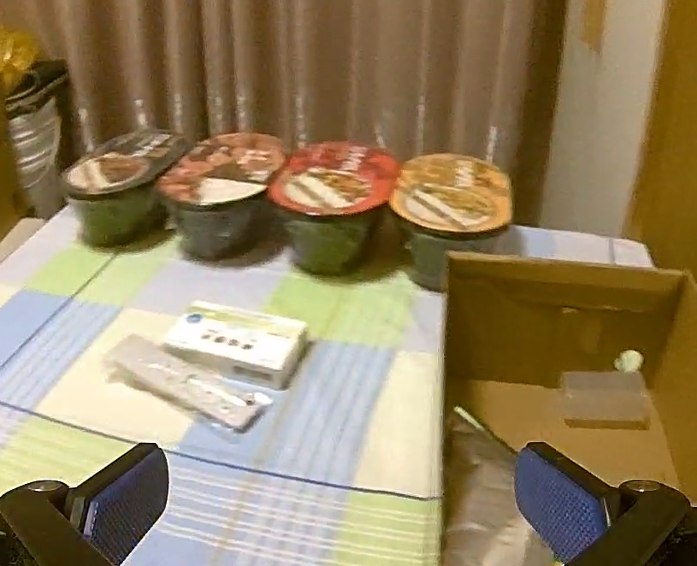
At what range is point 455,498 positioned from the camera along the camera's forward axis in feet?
1.257

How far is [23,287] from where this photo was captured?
0.665 meters

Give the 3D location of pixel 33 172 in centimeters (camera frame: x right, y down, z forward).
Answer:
(-79.9, -28.7, 147.5)

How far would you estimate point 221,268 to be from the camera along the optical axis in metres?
0.708

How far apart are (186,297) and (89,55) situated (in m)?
1.261

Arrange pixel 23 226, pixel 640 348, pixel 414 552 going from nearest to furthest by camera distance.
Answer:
pixel 414 552 < pixel 640 348 < pixel 23 226

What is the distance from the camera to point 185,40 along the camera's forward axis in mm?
1520

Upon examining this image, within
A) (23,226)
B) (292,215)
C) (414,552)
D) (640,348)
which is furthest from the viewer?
(23,226)

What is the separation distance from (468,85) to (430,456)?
1.246 m

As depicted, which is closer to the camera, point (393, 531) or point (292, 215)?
point (393, 531)

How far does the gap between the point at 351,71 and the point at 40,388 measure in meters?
1.288

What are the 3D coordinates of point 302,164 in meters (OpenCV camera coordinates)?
(-0.054, -0.139, 0.740)

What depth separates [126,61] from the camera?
1.595 meters

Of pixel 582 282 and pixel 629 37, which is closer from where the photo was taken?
pixel 582 282

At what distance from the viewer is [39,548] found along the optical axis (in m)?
0.070

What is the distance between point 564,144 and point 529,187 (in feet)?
1.033

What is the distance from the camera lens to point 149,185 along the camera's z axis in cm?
71.6

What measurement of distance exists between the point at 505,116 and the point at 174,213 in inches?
43.02

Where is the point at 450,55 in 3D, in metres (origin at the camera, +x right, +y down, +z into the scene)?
(0.258, -0.572, 1.524)

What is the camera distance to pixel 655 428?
1.638ft

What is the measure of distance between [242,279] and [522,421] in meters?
0.338

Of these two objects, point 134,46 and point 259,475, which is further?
point 134,46

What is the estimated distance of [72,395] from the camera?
529mm
